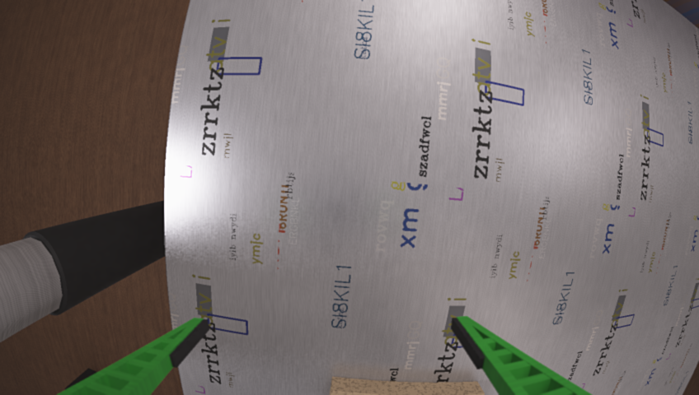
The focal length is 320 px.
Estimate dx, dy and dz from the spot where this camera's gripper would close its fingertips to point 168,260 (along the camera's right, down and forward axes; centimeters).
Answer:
(-13.7, -0.2, 10.6)

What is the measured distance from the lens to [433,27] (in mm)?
210

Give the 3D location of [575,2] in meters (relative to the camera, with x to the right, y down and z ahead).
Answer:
(0.212, -0.183, 0.207)

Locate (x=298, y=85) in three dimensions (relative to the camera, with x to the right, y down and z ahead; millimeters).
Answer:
(-36, -79, 214)

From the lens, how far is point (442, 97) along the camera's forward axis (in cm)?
21.6

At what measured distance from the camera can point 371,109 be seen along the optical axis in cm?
21.6

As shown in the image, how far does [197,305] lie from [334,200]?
143mm

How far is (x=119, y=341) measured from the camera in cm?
114.5

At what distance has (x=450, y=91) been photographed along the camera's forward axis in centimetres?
21.6

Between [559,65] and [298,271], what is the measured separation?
0.272 meters

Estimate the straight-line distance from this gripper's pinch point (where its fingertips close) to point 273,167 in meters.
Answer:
0.132

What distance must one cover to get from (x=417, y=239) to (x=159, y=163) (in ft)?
3.781

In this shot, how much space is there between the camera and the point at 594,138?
0.722 feet

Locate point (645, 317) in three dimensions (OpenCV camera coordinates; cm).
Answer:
(34.8, 14.1, 24.2)

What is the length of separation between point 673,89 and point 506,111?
0.854ft

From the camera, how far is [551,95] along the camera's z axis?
216mm

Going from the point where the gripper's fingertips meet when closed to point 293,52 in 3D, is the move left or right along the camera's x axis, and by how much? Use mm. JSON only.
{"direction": "left", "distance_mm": 31}

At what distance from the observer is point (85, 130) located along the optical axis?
1.043m

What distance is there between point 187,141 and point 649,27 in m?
0.482

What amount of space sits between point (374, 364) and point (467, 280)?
0.102 m

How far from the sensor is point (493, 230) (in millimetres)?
227
